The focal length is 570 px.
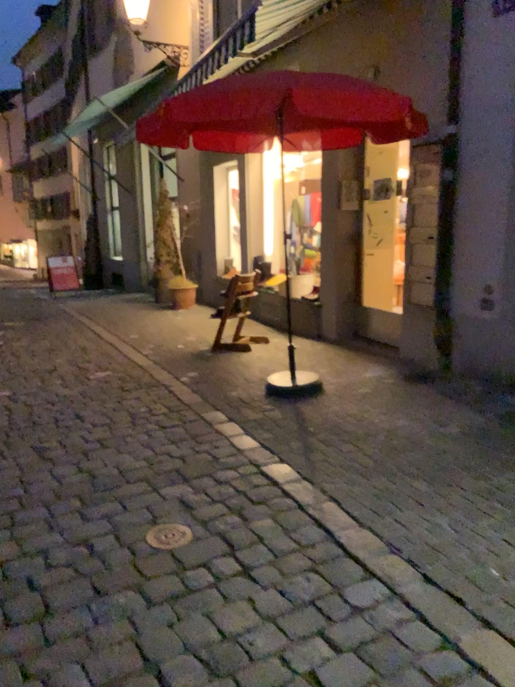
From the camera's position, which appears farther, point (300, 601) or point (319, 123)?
point (319, 123)

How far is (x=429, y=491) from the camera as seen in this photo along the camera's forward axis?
2631 millimetres

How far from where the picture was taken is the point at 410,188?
4461 mm

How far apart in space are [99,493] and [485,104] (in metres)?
3.45

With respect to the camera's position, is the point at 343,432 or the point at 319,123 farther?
the point at 343,432

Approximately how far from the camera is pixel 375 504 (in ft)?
8.39

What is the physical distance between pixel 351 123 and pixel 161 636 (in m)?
2.70

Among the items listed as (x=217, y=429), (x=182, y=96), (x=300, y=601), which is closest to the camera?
(x=300, y=601)

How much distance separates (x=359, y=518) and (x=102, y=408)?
221cm

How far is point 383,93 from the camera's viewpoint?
325 centimetres

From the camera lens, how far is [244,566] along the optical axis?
2.15 metres

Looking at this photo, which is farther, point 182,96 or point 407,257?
point 407,257

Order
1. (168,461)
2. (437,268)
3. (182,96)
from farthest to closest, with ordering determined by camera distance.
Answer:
(437,268) > (182,96) > (168,461)

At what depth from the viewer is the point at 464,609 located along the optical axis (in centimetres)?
189

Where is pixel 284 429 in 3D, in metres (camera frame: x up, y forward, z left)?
(-0.57, 3.49, -0.17)

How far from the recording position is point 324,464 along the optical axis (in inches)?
118

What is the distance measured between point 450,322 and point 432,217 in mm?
801

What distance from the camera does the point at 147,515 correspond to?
2537mm

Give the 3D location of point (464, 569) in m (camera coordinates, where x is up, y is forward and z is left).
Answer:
(-0.85, 2.08, -0.76)

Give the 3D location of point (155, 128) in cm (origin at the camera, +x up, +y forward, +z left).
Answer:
(133, 366, 65)

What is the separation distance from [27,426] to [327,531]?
2171 millimetres

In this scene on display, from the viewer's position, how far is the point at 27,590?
201cm

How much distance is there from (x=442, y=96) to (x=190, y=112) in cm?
199
